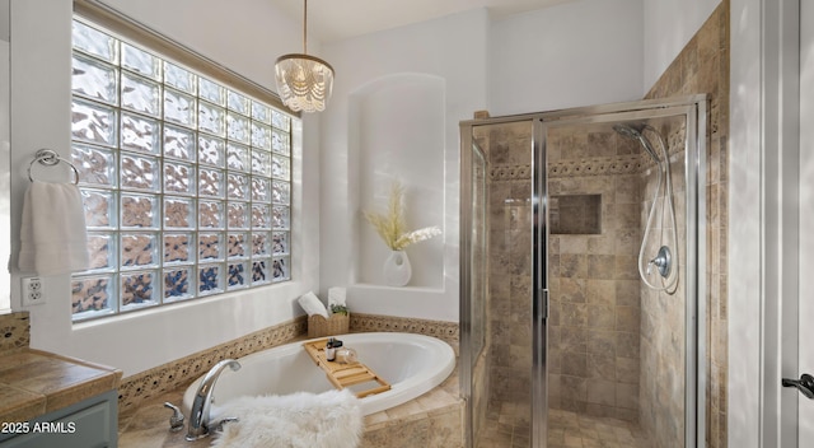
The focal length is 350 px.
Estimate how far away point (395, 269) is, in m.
2.705
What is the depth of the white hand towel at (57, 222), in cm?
125.8
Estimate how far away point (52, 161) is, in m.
1.330
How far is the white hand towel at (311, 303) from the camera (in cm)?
262.1
